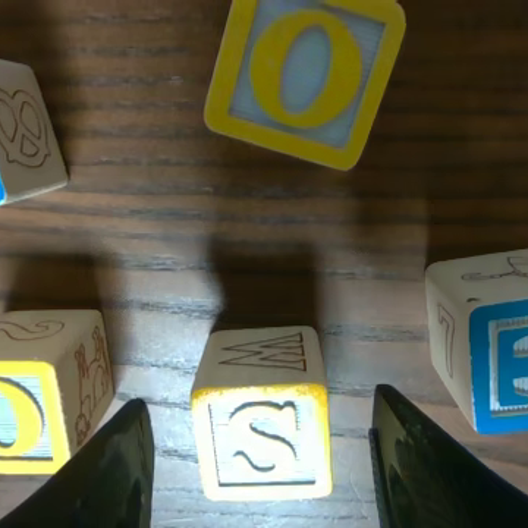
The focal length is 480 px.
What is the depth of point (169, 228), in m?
0.12
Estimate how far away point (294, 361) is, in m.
0.11
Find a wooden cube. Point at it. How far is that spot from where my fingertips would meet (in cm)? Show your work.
Where the fingertips would meet: pixel (247, 436), depth ~ 9.5 cm
Wooden cube: pixel (24, 387), depth ~ 10.5 cm
Forward = object depth - fingertip depth = 10.5 - 9.5 = 1.0 cm
Right of the fingertips ~ -5.0 cm
Down from the fingertips ~ -0.7 cm
Distance = sqrt(forward**2 + right**2 + down**2) = sqrt(1.0**2 + (-5.0)**2 + (-0.7)**2) = 5.1 cm
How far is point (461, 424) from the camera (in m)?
0.14
